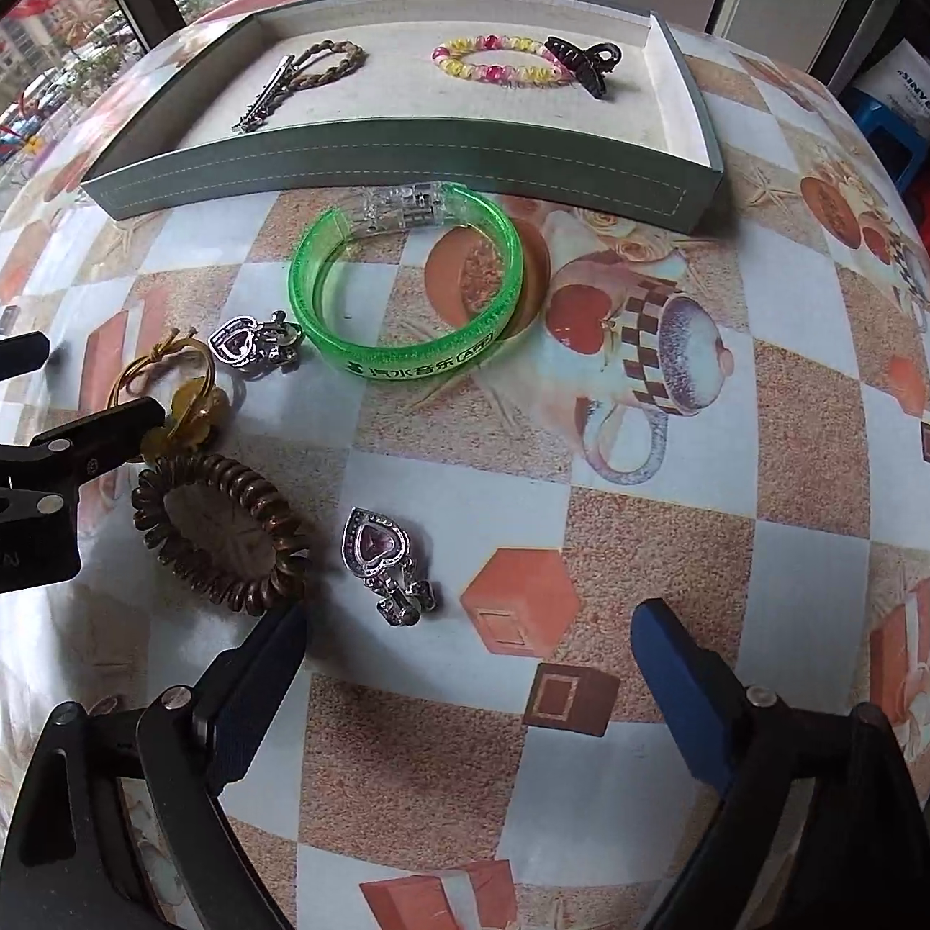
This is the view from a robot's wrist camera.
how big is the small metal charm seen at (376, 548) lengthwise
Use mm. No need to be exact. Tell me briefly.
Somewhere around 33mm.
